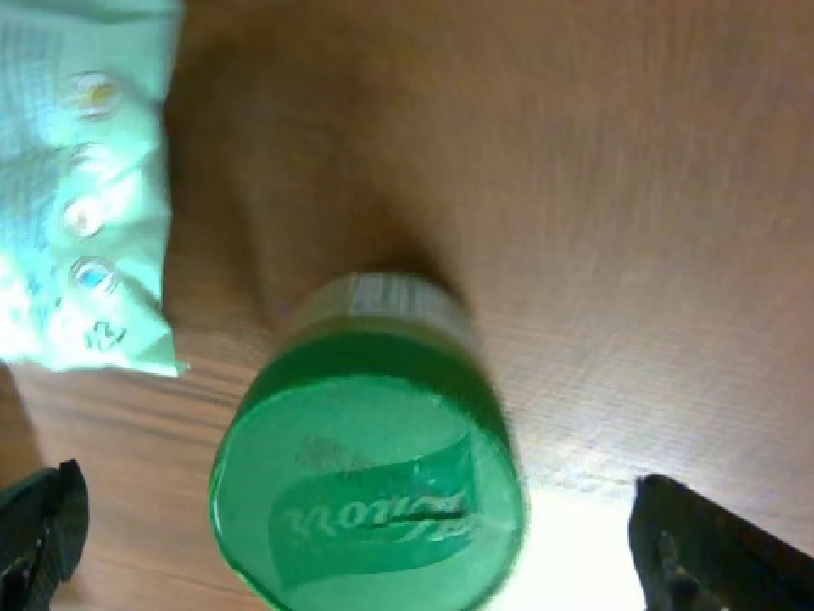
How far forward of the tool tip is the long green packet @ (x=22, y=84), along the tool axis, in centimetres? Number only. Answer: 7.4
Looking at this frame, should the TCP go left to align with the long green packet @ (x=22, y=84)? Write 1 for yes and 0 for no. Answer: 1
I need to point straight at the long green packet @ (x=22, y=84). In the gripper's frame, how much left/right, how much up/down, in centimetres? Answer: left by 8.1, then up by 6.4
